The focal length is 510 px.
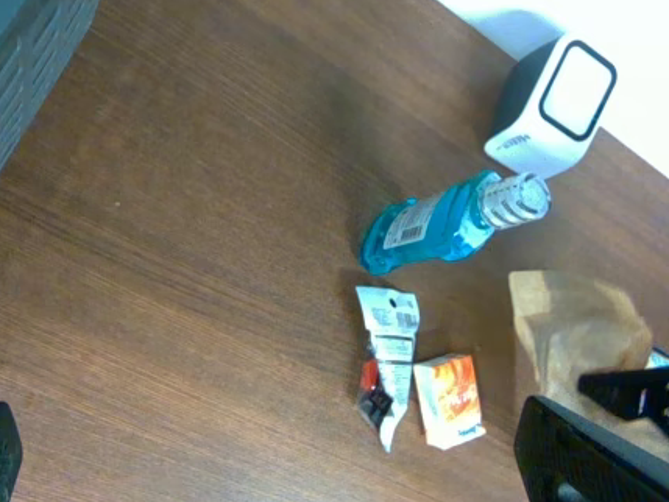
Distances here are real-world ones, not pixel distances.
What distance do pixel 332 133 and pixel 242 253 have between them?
0.15 m

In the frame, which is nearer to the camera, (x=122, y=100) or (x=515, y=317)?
(x=122, y=100)

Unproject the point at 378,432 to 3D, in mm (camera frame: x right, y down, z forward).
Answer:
(37, 161, 456)

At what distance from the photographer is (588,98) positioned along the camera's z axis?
54.4cm

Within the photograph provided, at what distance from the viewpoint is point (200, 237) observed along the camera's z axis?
40.6 centimetres

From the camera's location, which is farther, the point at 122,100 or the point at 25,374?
the point at 122,100

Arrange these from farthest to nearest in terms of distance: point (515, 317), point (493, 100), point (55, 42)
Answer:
point (493, 100)
point (515, 317)
point (55, 42)

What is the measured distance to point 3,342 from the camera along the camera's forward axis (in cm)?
32.7

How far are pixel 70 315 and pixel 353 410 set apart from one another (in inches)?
9.86

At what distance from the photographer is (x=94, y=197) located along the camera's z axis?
0.37m

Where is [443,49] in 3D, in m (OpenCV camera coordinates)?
(0.117, -0.220, 0.567)

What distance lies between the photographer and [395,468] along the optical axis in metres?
0.47

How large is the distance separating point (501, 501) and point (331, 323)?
0.834ft

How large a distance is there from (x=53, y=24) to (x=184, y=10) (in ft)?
0.72

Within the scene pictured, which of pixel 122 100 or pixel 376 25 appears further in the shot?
pixel 376 25

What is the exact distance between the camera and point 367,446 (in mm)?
455

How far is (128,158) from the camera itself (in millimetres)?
386

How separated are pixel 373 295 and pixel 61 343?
0.26 meters

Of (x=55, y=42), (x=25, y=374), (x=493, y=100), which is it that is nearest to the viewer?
(x=55, y=42)

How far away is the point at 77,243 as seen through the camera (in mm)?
359

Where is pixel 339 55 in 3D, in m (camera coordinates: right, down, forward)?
(0.004, -0.192, 0.499)

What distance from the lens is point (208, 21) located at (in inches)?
17.17

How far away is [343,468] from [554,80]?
1.380 ft
